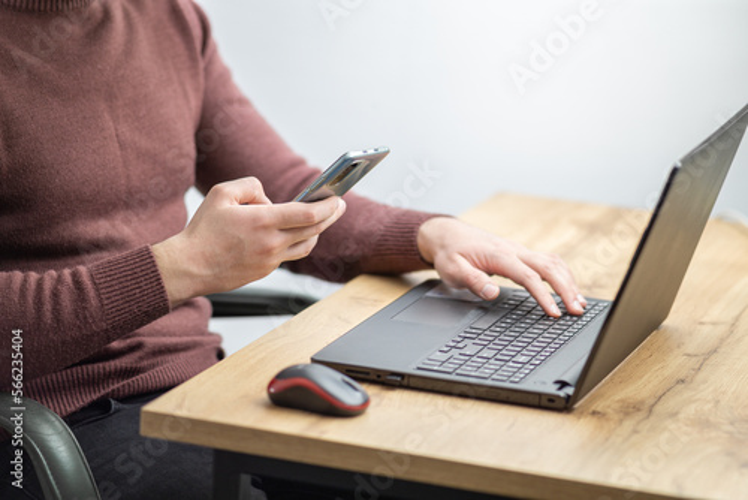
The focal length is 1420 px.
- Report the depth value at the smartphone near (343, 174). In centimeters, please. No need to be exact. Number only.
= 152
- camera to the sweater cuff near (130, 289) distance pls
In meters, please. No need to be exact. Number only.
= 1.53
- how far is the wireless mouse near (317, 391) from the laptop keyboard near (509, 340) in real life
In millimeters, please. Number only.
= 271
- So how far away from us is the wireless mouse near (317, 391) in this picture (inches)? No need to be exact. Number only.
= 53
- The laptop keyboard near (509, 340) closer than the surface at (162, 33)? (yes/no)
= yes
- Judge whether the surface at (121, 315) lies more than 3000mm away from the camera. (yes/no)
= no
